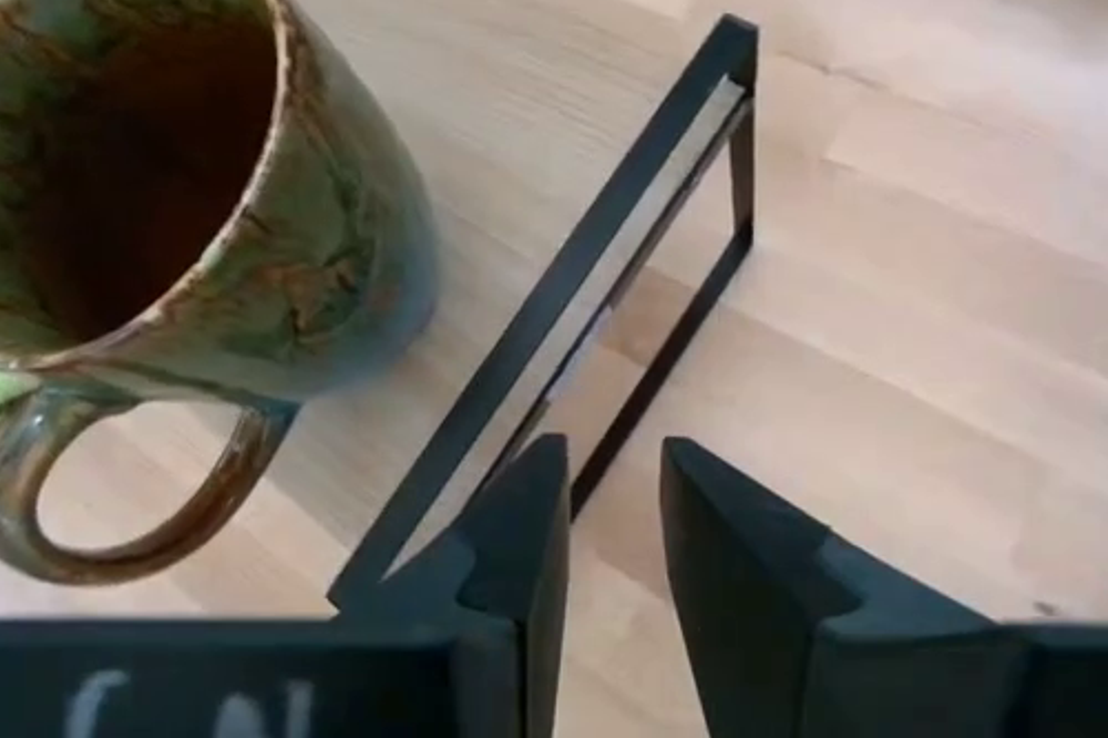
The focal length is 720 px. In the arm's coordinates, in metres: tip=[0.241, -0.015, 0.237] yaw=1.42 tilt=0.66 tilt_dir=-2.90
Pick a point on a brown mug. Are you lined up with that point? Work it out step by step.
Brown mug: pixel (140, 187)
Spot straight below the gripper: (730, 501)
Error right in the image ~ -0.146 m
Error up in the image ~ 0.083 m
Image right, in the arm's axes = (cos(yaw), sin(yaw)) = (cos(1.42), sin(1.42)) = (0.150, 0.989)
Image up, in the arm's axes = (-sin(yaw), cos(yaw)) = (-0.989, 0.150)
Move = error right * image right + error up * image up = -0.146 * (0.150, 0.989) + 0.083 * (-0.989, 0.150) = (-0.104, -0.132) m
Goal = tip + move = (0.241, -0.015) + (-0.104, -0.132) = (0.137, -0.147) m
Length of the move = sqrt((-0.104)**2 + (-0.132)**2) = 0.168 m
Lined up (within 0.02 m)? 0.168 >= 0.02, so no
